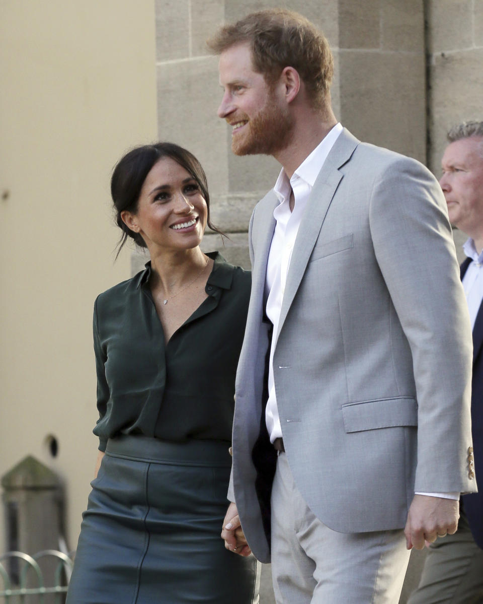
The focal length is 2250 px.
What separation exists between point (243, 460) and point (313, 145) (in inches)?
33.5

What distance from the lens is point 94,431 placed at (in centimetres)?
758

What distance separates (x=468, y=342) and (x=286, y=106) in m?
0.91

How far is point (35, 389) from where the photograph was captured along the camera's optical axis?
44.0 ft

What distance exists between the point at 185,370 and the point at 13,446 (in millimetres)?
6875

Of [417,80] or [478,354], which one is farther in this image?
[417,80]

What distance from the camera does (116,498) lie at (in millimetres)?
7070

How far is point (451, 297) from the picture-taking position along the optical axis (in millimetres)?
5184

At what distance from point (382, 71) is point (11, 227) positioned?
4.37m

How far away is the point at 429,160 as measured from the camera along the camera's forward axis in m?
10.1

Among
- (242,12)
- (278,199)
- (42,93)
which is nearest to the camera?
(278,199)

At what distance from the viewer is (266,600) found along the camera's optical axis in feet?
31.7

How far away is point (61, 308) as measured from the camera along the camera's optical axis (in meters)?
13.1

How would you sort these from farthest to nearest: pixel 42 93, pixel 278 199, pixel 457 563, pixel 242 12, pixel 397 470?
pixel 42 93 > pixel 242 12 > pixel 457 563 > pixel 278 199 > pixel 397 470

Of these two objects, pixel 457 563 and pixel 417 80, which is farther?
pixel 417 80

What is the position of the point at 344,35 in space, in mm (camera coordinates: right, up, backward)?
(442, 1143, -9641)

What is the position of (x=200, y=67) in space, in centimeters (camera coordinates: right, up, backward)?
(-18, 104, -998)

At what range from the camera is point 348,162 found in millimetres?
5602

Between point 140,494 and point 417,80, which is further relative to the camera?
point 417,80

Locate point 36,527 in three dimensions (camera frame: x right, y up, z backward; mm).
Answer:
(-1163, -1279, -12742)

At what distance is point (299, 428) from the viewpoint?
547 centimetres

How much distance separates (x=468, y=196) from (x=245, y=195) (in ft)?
6.42

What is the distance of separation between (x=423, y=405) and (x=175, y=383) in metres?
1.93
